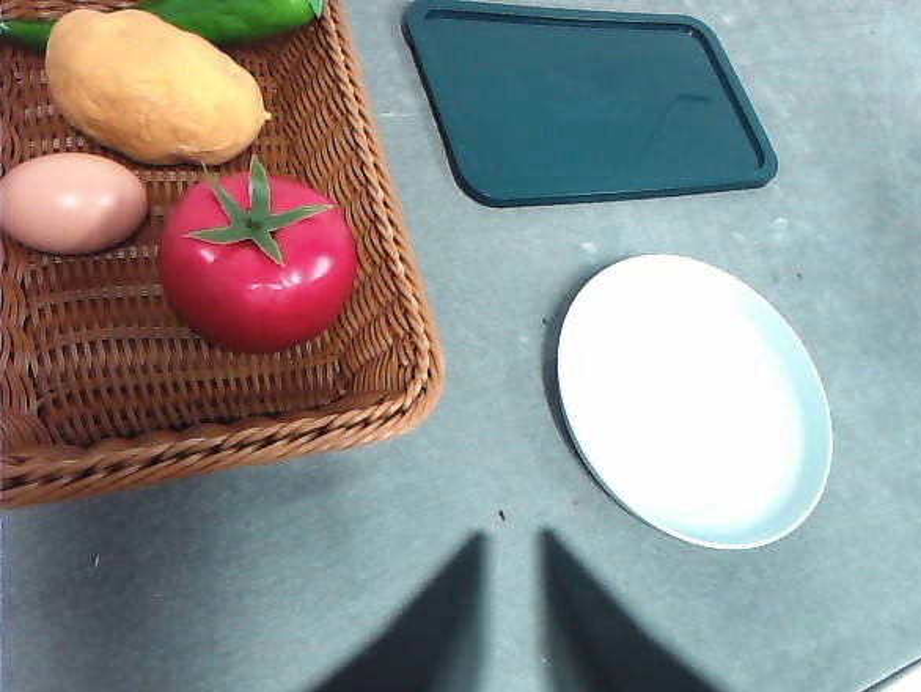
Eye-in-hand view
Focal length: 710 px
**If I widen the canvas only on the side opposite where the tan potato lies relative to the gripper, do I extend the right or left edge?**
Right.

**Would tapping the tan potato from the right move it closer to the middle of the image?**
No.

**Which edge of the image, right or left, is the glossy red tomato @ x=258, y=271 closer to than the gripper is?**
Left.

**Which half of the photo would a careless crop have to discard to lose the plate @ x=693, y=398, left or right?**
Right.

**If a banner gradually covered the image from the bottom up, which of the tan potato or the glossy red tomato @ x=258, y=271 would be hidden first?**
The glossy red tomato.

